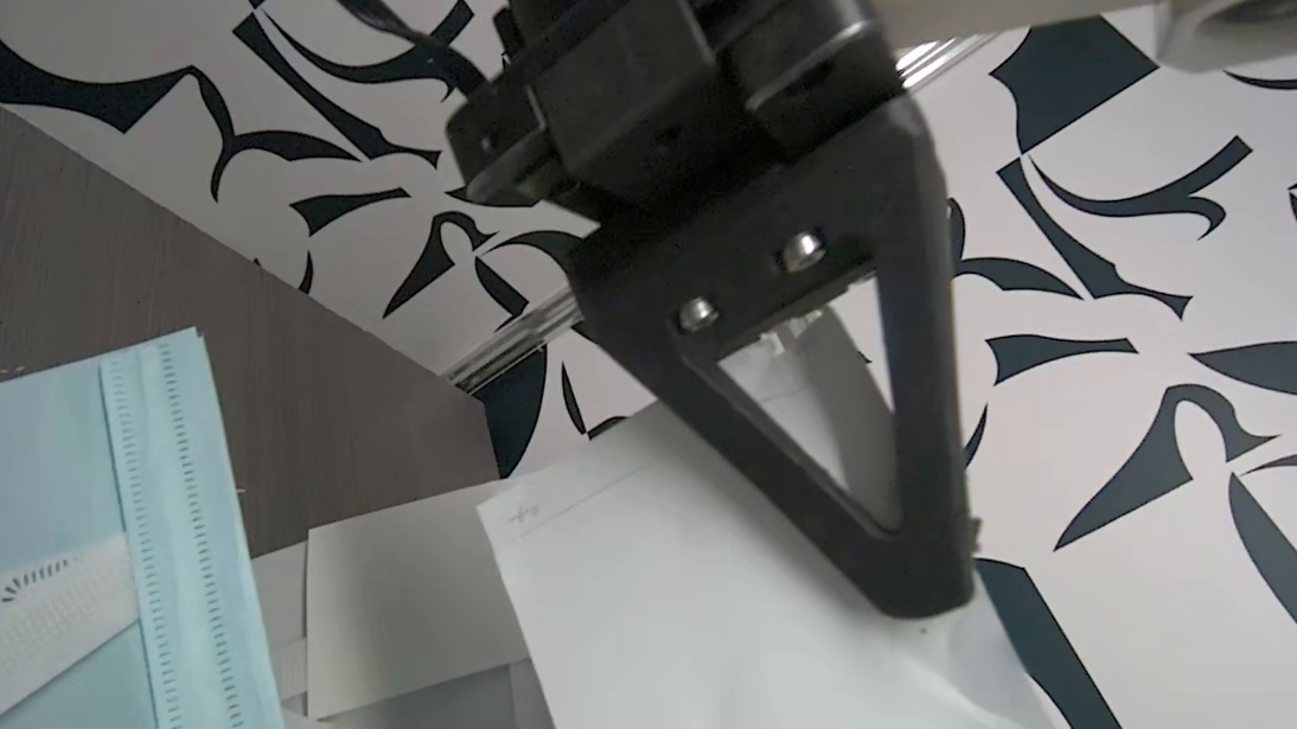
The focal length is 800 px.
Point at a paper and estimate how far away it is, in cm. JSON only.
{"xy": [411, 624], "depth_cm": 35.8}
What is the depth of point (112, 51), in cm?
63.4
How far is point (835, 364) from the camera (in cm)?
14.8
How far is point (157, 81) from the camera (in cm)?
66.1
